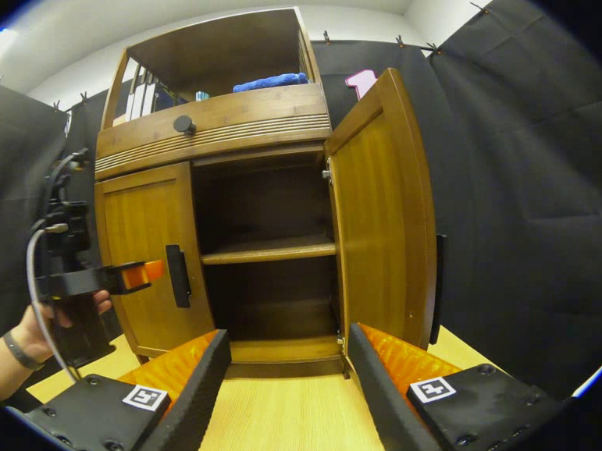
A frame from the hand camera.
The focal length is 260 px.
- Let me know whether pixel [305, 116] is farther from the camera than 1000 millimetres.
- no
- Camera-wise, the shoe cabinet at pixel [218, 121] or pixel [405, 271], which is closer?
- pixel [405, 271]
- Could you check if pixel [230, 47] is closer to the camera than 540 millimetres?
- no
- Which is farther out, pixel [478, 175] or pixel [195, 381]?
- pixel [478, 175]
